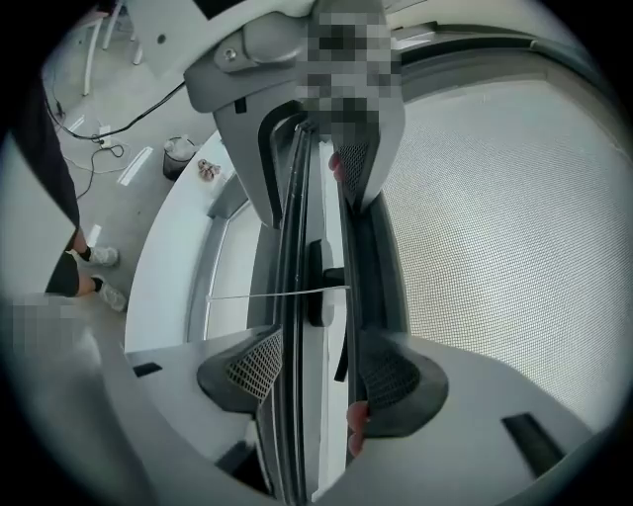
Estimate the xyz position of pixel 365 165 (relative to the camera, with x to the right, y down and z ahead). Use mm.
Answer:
(32, -62, 93)

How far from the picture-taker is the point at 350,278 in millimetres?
116

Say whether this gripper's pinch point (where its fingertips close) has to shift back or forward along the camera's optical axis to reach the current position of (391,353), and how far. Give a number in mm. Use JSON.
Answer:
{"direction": "back", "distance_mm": 42}

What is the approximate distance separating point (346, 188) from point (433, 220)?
12.3 centimetres

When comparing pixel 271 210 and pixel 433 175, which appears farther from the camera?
pixel 433 175

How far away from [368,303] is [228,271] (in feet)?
2.116

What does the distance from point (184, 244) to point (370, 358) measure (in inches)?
35.09

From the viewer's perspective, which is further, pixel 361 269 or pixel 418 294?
pixel 418 294

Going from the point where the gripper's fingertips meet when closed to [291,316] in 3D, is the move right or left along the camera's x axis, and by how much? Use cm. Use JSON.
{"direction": "left", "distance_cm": 2.5}

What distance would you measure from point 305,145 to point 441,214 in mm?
317

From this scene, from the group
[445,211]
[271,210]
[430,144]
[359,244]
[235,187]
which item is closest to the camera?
[271,210]

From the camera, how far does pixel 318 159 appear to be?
1.036 feet

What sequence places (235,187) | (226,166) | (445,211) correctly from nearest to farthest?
(445,211) < (235,187) < (226,166)

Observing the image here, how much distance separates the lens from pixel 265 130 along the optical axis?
6.6 cm

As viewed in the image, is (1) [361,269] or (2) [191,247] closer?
(1) [361,269]

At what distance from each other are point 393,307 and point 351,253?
0.053 m

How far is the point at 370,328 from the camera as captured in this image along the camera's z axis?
0.097 meters

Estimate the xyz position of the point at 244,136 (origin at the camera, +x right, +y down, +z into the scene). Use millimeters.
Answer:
(-41, -64, 64)

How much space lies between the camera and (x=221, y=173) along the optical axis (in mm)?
765

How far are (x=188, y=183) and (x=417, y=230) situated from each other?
104.3 cm

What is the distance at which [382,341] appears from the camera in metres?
0.075

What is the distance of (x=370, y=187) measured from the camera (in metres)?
0.104

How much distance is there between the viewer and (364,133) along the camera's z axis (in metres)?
0.083

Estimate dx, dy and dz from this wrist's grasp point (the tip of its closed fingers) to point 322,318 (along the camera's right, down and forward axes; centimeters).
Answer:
(1.1, 2.5, 6.3)

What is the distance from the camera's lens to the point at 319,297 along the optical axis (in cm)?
17.8

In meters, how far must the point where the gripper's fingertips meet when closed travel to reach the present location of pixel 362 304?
0.043

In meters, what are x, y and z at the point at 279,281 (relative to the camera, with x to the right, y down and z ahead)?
(-0.048, 0.033, 0.175)
